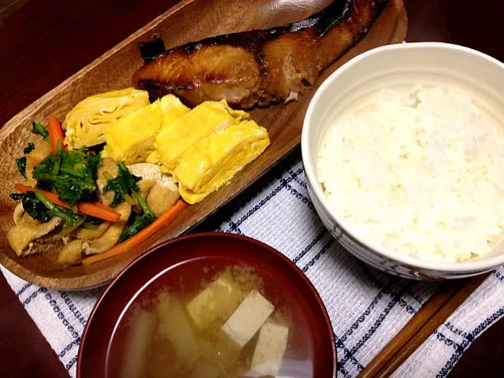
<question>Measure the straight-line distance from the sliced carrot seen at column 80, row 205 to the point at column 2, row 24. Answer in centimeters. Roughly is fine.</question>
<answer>Around 18 cm.</answer>
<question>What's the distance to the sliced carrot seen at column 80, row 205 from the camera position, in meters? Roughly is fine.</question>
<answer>Around 0.38 m.</answer>
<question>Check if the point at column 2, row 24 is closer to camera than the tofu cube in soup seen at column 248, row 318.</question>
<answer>No.</answer>
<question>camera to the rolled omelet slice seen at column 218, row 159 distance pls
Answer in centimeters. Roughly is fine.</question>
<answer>Around 38 cm.</answer>
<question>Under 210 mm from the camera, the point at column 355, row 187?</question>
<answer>No.</answer>
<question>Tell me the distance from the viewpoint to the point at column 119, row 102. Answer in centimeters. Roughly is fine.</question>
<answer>Around 41 cm.</answer>
